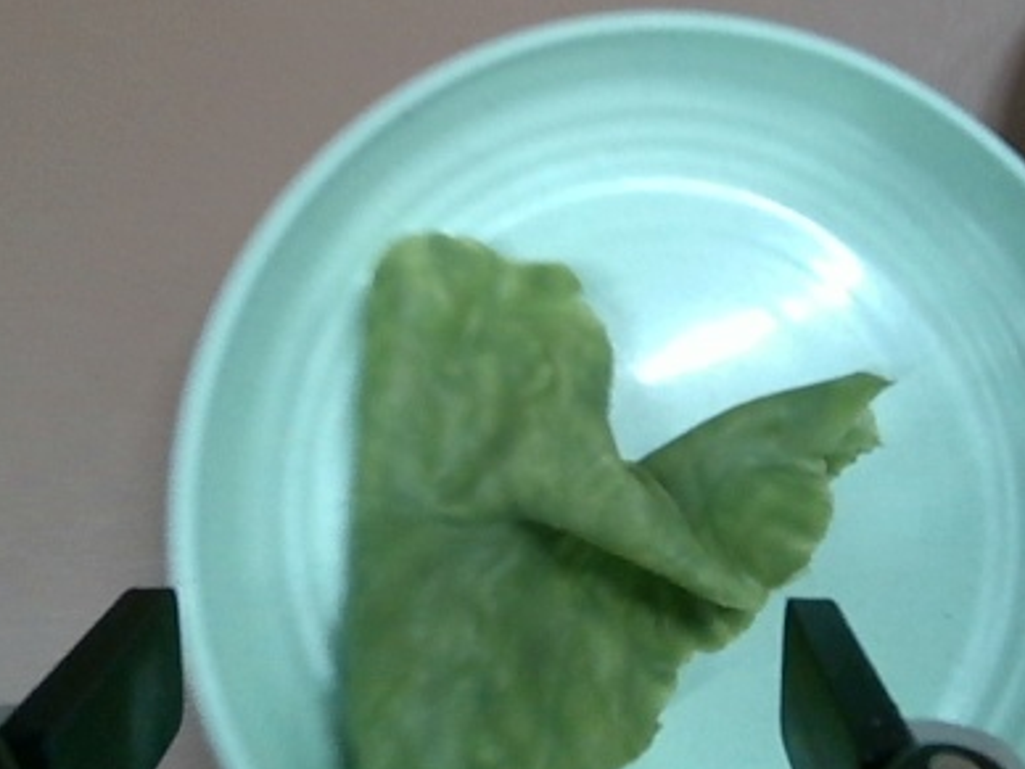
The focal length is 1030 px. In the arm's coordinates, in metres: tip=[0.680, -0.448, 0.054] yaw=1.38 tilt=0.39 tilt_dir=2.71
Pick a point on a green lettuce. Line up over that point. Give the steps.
Green lettuce: pixel (542, 577)
Where the gripper would land: (478, 634)
Offset right in the picture ≈ 0.012 m
Offset up in the picture ≈ 0.010 m
Picture right, in the arm's axes = (cos(yaw), sin(yaw)) = (cos(1.38), sin(1.38)) = (0.190, 0.982)
Picture up, in the arm's axes = (-sin(yaw), cos(yaw)) = (-0.982, 0.190)
Move = offset right * picture right + offset up * picture up = 0.012 * (0.190, 0.982) + 0.010 * (-0.982, 0.190) = (-0.008, 0.014) m
Goal = tip + move = (0.680, -0.448) + (-0.008, 0.014) = (0.672, -0.434) m
Length of the move = sqrt((-0.008)^2 + 0.014^2) = 0.016 m
Lined up already (within 0.02 m)? 0.016 < 0.02, so yes
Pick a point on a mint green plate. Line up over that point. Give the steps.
Mint green plate: pixel (777, 215)
Where the gripper would land: (478, 634)
Offset right in the picture ≈ 0.068 m
Offset up in the picture ≈ 0.086 m
Picture right, in the arm's axes = (cos(yaw), sin(yaw)) = (cos(1.38), sin(1.38)) = (0.190, 0.982)
Picture up, in the arm's axes = (-sin(yaw), cos(yaw)) = (-0.982, 0.190)
Move = offset right * picture right + offset up * picture up = 0.068 * (0.190, 0.982) + 0.086 * (-0.982, 0.190) = (-0.072, 0.083) m
Goal = tip + move = (0.680, -0.448) + (-0.072, 0.083) = (0.608, -0.365) m
Length of the move = sqrt((-0.072)^2 + 0.083^2) = 0.110 m
Lined up already (within 0.02 m)? 0.110 >= 0.02, so no
